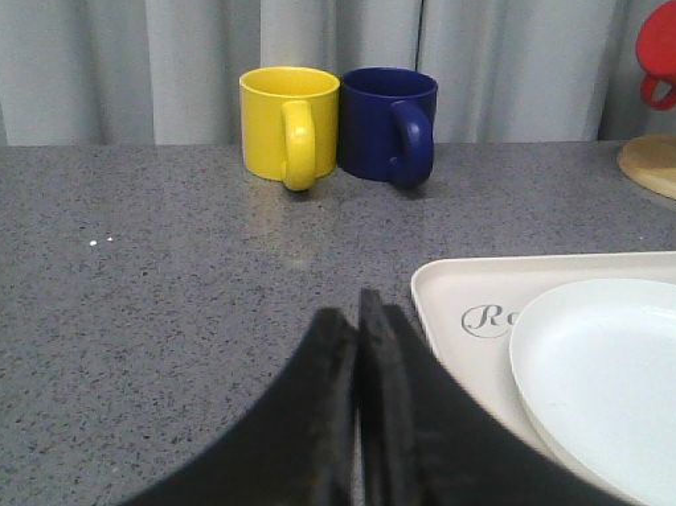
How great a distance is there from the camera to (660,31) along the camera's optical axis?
511 mm

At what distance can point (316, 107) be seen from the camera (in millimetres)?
546

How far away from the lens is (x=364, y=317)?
0.388 ft

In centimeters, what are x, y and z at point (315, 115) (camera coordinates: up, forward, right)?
(11.8, 54.8, -1.9)

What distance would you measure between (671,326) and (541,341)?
0.09 metres

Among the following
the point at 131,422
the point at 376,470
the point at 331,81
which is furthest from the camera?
the point at 331,81

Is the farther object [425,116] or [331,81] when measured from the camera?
[331,81]

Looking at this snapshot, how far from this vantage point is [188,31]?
0.59m

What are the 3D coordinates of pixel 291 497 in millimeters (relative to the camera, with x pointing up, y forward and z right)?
(-23, 65, -4)

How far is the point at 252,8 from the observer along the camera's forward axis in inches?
23.96

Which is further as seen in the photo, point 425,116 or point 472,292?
point 425,116

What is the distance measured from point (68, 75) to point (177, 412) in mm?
402

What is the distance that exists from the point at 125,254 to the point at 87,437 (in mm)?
170

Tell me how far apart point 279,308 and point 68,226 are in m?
0.20

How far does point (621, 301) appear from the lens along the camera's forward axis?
16.27 inches

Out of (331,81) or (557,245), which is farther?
(331,81)

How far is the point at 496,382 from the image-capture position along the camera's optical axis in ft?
1.20

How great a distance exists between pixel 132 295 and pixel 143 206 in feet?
0.41

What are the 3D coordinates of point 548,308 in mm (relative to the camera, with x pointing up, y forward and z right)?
(-34, 398, 129)

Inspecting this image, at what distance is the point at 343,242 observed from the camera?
49.1 cm

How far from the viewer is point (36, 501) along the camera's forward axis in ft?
0.98

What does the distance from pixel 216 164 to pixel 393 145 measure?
0.554 ft

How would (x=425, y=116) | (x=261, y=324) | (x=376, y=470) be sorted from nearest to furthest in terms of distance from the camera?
(x=376, y=470) → (x=261, y=324) → (x=425, y=116)
